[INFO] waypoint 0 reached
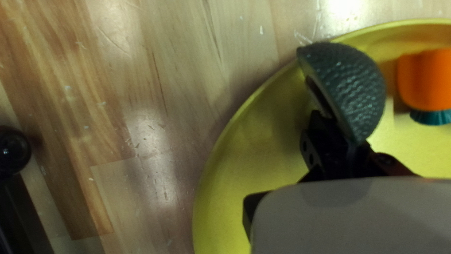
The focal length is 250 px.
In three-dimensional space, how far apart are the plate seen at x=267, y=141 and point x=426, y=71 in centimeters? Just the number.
9.2
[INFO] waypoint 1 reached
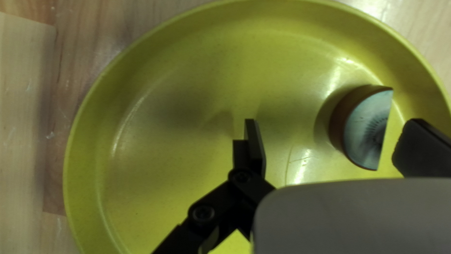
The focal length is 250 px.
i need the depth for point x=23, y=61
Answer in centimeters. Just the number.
15.7
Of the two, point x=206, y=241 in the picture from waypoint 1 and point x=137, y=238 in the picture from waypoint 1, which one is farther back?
point x=137, y=238 in the picture from waypoint 1
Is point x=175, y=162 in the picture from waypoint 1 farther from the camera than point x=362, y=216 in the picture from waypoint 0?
yep
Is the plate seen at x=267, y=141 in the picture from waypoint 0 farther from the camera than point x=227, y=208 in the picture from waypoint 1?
yep
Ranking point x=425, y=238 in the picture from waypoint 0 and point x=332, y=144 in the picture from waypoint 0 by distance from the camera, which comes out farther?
point x=332, y=144 in the picture from waypoint 0
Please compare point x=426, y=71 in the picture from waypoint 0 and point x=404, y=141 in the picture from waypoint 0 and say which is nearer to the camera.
point x=426, y=71 in the picture from waypoint 0
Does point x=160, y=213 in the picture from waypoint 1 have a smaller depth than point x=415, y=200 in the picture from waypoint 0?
nope
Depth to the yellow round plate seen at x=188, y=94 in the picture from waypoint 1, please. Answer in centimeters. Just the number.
16.0
